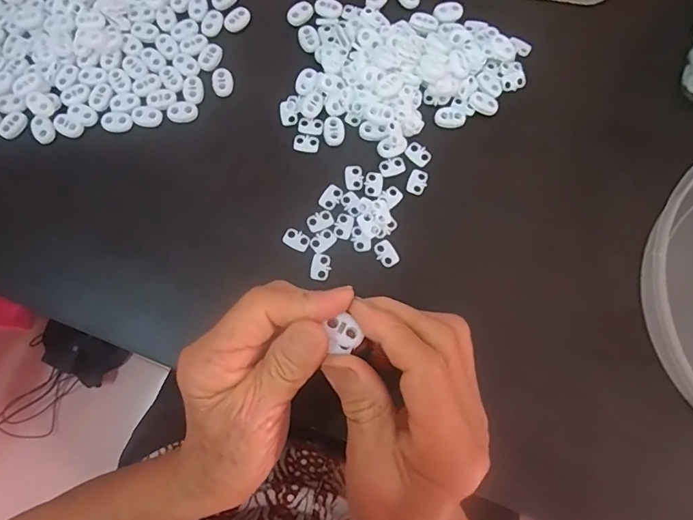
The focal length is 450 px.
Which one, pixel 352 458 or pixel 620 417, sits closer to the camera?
pixel 352 458

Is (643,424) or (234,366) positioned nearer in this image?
(234,366)

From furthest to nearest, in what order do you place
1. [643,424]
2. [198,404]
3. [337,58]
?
[337,58]
[643,424]
[198,404]

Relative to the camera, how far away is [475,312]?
12.77 inches

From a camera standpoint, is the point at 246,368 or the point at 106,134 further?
the point at 106,134

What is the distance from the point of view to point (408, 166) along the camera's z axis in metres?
0.341

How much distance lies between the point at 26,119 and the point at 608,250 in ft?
1.448

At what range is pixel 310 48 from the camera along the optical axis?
0.354 m

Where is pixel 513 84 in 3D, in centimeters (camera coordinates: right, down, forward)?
(12.8, -13.6, 36.3)

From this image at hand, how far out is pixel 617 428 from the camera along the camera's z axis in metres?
0.311

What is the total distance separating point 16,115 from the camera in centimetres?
32.2

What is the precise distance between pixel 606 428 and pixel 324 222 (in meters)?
0.229

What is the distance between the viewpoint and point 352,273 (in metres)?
0.320

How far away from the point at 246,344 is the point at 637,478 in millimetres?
271

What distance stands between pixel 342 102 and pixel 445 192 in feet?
0.335

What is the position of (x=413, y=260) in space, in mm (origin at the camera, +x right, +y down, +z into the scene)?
(47, 0, 326)

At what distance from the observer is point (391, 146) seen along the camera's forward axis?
339 millimetres

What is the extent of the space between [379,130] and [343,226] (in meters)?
0.078

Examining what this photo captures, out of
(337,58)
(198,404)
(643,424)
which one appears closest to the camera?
(198,404)

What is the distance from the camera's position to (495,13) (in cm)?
37.6

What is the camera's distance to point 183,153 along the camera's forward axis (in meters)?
0.334

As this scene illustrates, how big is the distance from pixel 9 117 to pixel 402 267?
0.313 meters

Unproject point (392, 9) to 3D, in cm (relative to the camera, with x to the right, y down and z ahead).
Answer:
(3.6, -20.3, 37.2)
